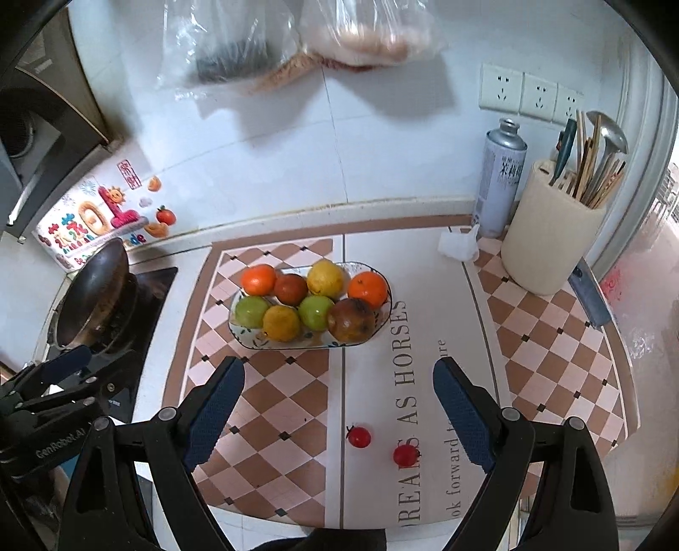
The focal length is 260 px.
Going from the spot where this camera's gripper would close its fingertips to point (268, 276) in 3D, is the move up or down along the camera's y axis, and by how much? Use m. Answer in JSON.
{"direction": "up", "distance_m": 0.055}

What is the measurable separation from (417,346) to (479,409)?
32.5 cm

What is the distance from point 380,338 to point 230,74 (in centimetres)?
44.0

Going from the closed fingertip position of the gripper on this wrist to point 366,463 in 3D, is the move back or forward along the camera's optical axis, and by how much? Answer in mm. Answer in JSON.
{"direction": "forward", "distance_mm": 165}

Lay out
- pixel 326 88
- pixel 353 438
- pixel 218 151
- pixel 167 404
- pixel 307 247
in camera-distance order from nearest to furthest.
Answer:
1. pixel 353 438
2. pixel 326 88
3. pixel 167 404
4. pixel 218 151
5. pixel 307 247

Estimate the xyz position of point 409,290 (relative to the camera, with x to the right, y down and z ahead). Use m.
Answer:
(0.124, 0.004, 0.445)

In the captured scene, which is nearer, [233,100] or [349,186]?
[233,100]

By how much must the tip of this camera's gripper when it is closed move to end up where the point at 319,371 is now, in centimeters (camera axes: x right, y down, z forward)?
(-2.9, 9.0, 25.7)

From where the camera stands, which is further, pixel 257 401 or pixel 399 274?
pixel 399 274

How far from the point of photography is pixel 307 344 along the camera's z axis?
39.2cm

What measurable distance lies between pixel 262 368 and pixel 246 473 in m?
0.175

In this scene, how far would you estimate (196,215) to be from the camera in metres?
0.550

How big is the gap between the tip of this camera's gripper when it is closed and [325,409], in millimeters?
260

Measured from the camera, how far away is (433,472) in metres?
0.269

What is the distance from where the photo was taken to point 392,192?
515mm

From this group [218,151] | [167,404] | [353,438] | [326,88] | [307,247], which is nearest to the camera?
[353,438]

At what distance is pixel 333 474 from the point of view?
0.290m

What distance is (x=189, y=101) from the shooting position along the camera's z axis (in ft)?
1.064

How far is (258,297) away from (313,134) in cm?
30.4

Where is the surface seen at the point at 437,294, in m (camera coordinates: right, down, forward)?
(0.172, 0.011, 0.431)

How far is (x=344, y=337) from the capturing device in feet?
1.145

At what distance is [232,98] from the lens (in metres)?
0.336

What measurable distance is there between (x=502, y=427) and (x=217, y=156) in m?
0.559

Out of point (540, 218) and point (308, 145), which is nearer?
point (540, 218)

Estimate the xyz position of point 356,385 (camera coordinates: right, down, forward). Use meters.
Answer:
(0.027, 0.142, 0.364)

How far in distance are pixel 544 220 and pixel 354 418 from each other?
410 millimetres

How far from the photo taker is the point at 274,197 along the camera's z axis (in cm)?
52.7
